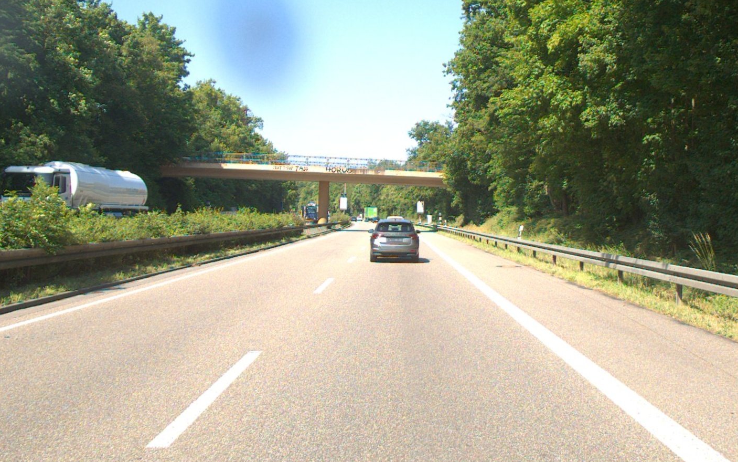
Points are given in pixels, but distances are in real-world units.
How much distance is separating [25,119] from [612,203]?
43113mm

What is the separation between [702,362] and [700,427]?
3135 millimetres

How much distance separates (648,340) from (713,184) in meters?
11.2

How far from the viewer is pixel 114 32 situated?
248ft

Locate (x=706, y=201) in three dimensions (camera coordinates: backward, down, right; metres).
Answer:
(-23.54, -0.80, 9.58)

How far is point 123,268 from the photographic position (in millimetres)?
21676

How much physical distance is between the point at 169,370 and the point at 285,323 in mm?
3916

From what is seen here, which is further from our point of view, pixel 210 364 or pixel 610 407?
pixel 210 364

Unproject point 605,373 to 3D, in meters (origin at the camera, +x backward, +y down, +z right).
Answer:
(-8.49, 1.38, 2.39)

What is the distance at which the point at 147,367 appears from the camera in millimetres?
8868

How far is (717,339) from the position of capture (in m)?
11.0

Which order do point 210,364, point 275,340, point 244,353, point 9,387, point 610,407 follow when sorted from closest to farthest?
1. point 610,407
2. point 9,387
3. point 210,364
4. point 244,353
5. point 275,340

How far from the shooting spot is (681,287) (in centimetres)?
1508

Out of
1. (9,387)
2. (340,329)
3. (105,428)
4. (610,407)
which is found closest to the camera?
(105,428)

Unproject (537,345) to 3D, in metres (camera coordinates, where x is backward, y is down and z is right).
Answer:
(-10.49, 1.36, 2.11)

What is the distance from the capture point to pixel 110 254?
20217mm

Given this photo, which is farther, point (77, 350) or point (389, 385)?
point (77, 350)

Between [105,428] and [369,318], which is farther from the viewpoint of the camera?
[369,318]

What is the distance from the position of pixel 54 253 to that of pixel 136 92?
5770 centimetres

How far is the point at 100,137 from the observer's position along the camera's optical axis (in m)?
74.2

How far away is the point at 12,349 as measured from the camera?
9.97 m

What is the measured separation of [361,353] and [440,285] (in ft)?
32.7

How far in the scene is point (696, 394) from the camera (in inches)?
295
